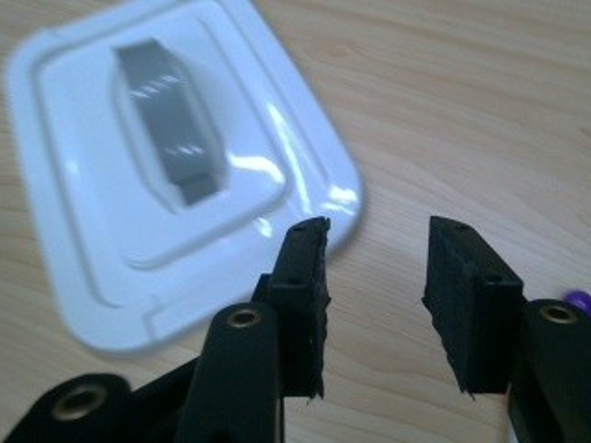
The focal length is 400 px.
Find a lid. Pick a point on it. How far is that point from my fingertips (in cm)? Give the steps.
Where the fingertips would meet: pixel (376, 245), depth ≈ 11.2 cm
Lid: pixel (139, 185), depth ≈ 22.4 cm
Ahead = object depth - fingertip depth = 22.4 - 11.2 = 11.2 cm
Right of the fingertips ≈ -12.4 cm
Down from the fingertips ≈ -2.7 cm
Distance = √(ahead² + right² + down²) = √(11.2² + (-12.4)² + (-2.7)²) = 16.9 cm
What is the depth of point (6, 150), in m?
0.251
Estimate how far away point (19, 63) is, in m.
0.264
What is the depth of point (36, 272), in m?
0.218
